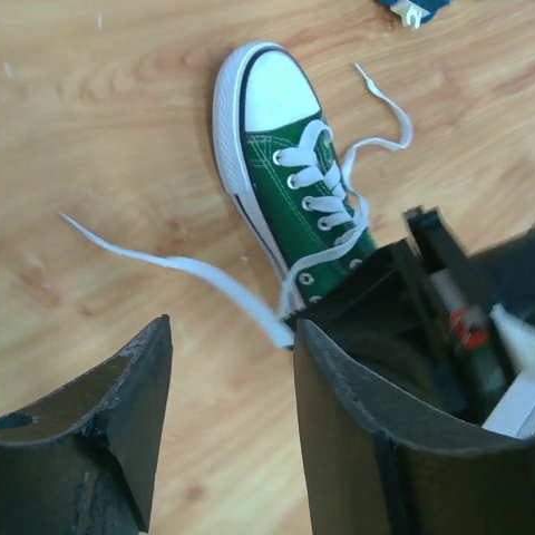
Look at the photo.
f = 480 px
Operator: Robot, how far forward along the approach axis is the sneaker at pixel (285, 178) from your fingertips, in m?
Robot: About 0.161 m.
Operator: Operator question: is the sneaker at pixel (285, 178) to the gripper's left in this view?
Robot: No.
